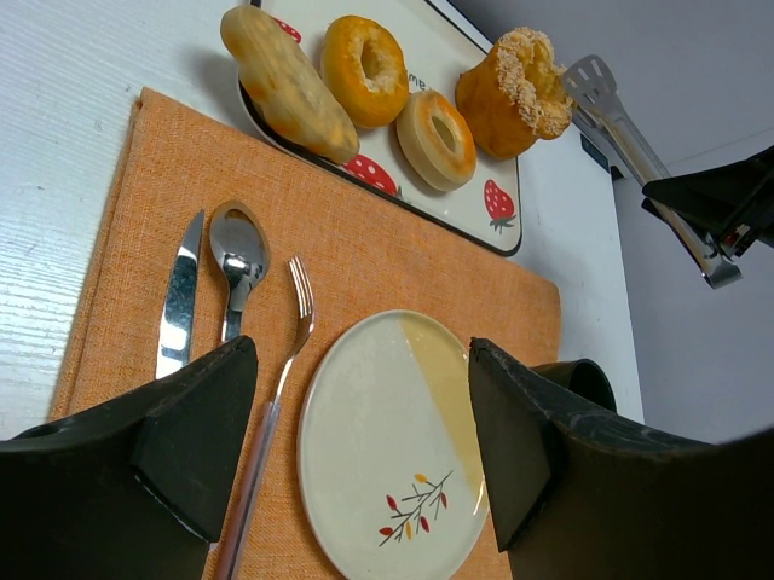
[request] I need the distance from the fingertips to the strawberry tray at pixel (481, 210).
(1) 23.3 centimeters (2) 40.9 centimeters
[reply] 2
[request] Is the gripper going to be short of the dark cup even after moving 7 centimeters in the direction it points?
(1) Yes (2) No
[reply] 1
[request] Which is closest to the gripper fingers — the plate at pixel (391, 471) or the knife?
(1) the knife (2) the plate
[reply] 1
